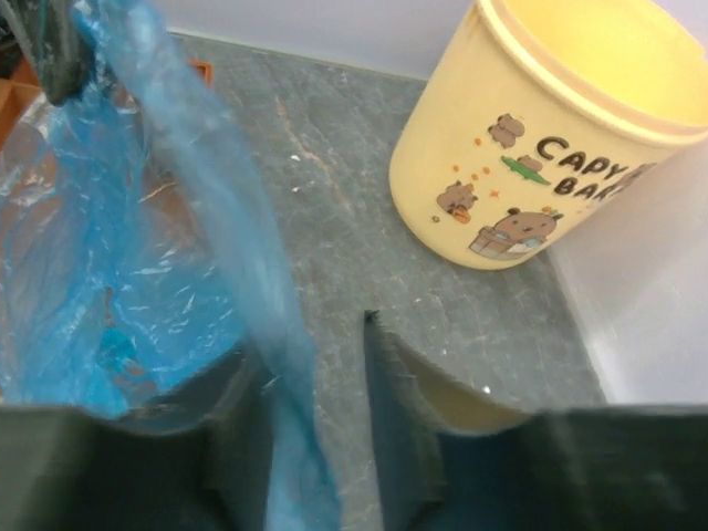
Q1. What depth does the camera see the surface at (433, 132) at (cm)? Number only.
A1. 46.5

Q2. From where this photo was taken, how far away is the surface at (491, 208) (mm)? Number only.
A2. 453

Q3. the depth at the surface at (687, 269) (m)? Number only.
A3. 0.491

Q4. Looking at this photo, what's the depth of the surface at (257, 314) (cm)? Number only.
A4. 11.6

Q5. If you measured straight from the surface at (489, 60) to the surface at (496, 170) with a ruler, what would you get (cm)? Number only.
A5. 9.1

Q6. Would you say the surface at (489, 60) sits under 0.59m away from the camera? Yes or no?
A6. Yes

